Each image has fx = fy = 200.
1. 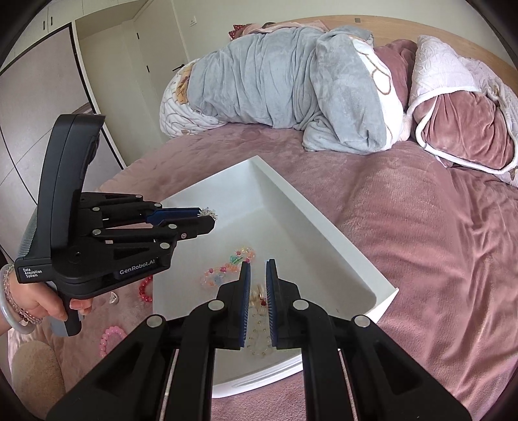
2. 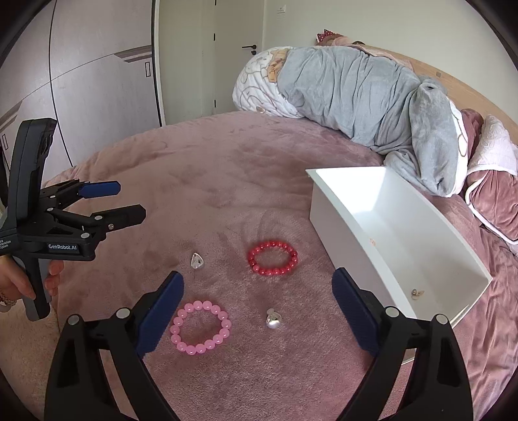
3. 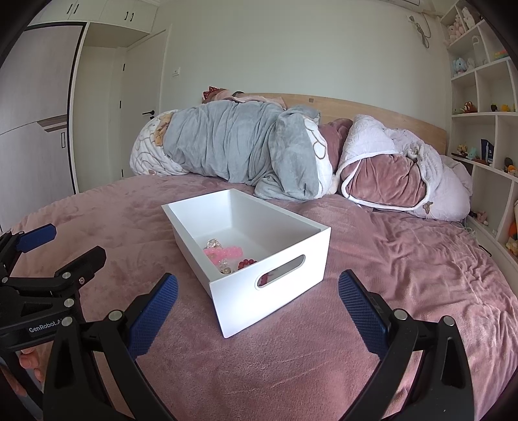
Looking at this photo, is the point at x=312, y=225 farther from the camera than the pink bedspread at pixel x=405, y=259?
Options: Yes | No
No
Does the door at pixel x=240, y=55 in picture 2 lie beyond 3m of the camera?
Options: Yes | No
No
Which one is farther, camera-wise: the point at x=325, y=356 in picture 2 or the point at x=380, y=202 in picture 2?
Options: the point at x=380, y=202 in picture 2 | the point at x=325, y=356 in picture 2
the point at x=380, y=202 in picture 2
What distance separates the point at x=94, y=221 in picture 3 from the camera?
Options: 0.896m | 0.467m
0.467m
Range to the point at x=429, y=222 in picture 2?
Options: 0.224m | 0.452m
0.224m
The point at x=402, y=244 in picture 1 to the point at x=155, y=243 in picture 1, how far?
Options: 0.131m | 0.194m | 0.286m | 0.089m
0.286m
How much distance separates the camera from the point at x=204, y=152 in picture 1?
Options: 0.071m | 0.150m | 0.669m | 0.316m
0.669m
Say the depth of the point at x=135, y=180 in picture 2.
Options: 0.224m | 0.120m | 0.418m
0.418m
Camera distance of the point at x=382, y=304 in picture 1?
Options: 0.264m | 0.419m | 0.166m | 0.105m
0.105m
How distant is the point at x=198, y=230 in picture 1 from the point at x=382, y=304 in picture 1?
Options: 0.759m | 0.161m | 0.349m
0.161m
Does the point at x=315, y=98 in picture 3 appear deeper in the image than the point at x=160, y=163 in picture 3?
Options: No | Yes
Yes
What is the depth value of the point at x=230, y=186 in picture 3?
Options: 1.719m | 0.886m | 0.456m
0.886m
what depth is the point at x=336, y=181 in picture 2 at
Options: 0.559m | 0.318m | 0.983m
0.318m
